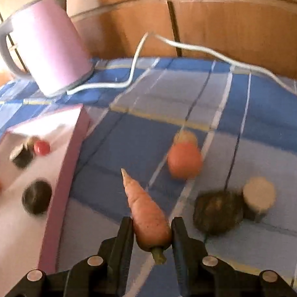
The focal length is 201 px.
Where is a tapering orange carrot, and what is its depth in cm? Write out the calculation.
Position in the image: (146, 214)
Edges: (132, 218), (162, 211)
Size in pixels = √((162 - 132)² + (218 - 211)²) = 31 px
Actual size ≈ 1.8 cm
Depth = focal length · actual size / size in pixels = 201 · 1.8 / 31 = 11.7 cm
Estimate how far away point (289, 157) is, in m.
0.197
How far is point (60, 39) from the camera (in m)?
0.319
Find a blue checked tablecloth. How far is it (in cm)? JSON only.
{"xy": [270, 124], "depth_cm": 23.3}
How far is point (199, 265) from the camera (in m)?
0.073
